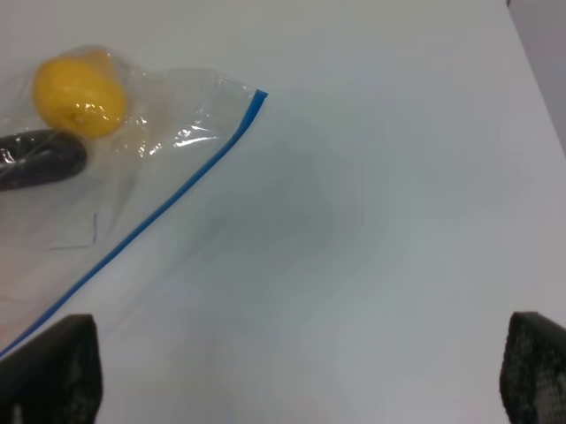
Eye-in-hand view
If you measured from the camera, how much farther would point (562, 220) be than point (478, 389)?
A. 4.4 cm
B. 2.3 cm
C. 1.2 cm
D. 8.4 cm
D. 8.4 cm

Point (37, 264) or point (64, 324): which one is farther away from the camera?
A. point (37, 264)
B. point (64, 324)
A. point (37, 264)

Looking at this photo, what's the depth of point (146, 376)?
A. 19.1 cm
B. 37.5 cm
B. 37.5 cm

